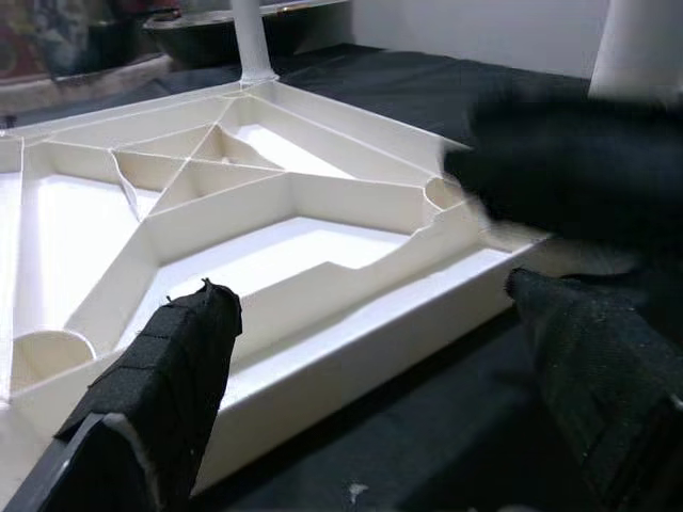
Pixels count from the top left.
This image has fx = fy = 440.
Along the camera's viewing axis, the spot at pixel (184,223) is twenty-four centimetres out.
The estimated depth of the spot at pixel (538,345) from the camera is nine centimetres.
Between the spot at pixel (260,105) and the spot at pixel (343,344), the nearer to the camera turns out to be the spot at pixel (343,344).
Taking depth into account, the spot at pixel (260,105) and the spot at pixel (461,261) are twenty-nine centimetres apart.
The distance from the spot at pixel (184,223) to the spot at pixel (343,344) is fourteen centimetres.
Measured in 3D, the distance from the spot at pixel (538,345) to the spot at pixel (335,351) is six centimetres.
